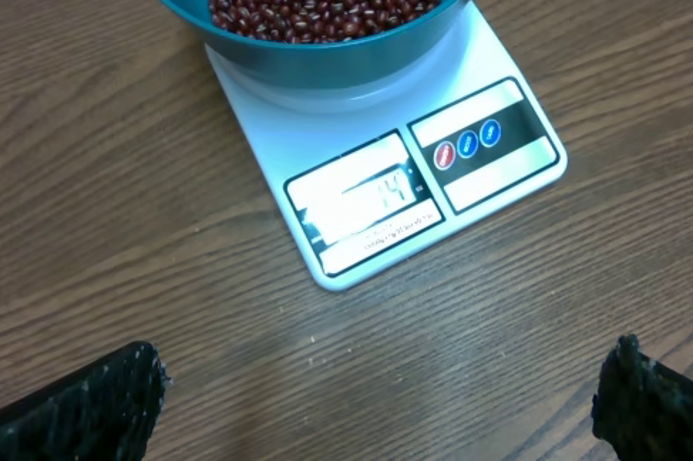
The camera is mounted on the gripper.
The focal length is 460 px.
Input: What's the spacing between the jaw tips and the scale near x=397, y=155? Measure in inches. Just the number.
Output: 6.4
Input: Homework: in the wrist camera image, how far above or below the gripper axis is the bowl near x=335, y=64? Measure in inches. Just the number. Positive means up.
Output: 1.6
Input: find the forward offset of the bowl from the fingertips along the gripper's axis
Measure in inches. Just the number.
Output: 4.8
